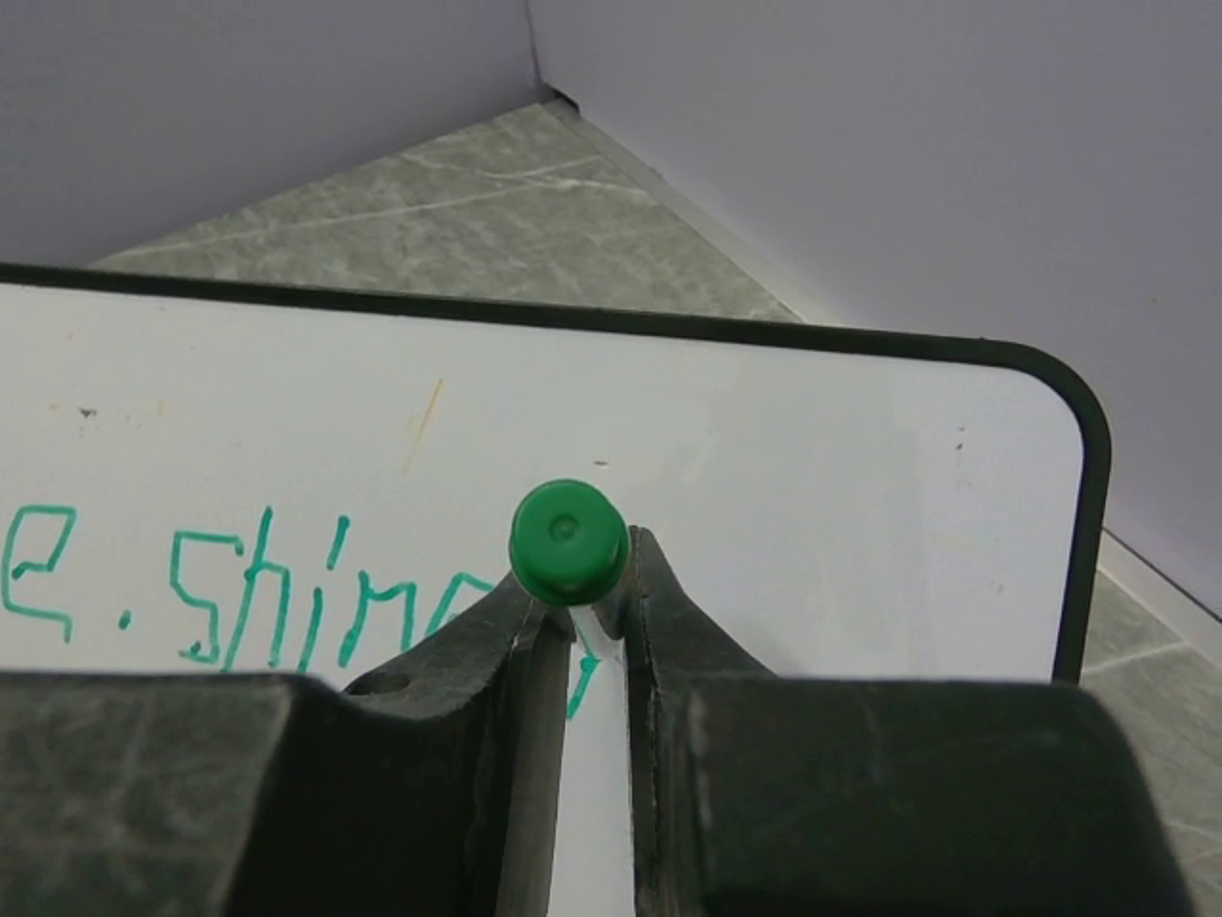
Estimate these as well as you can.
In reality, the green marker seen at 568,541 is 1.5 cm wide.
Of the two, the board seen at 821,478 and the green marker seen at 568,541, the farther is the board.
